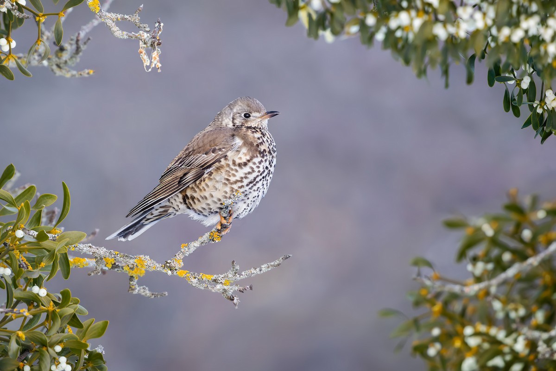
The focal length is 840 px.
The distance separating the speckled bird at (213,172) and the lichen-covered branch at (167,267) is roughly 144 millimetres.
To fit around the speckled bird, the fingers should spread 99 millimetres.
